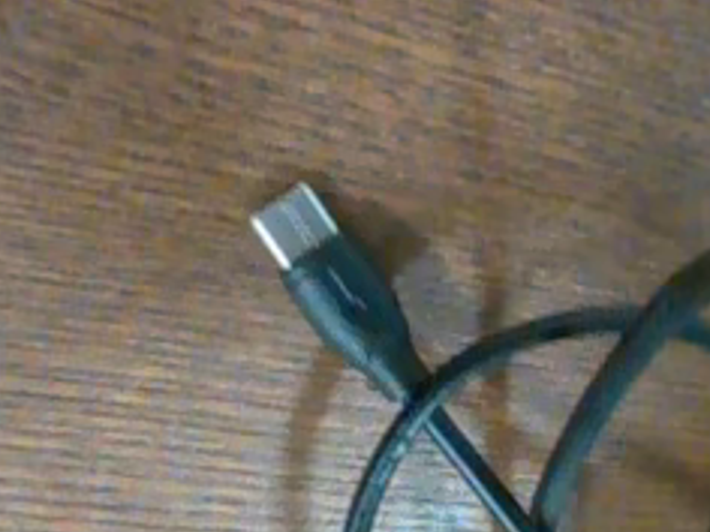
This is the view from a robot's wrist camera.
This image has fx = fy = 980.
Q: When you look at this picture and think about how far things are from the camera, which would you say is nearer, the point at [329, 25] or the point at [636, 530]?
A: The point at [329, 25]
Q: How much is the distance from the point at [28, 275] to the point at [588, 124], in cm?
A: Roughly 7.2 centimetres
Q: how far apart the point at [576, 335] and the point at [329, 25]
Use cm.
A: Roughly 5.3 centimetres
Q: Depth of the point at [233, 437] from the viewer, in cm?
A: Roughly 13.0 centimetres
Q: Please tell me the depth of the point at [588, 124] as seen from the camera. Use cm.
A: Roughly 12.7 centimetres
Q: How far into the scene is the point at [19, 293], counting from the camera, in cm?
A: Roughly 12.0 centimetres
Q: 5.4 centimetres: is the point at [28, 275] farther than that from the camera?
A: Yep
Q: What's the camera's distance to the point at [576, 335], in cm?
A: Roughly 13.4 centimetres
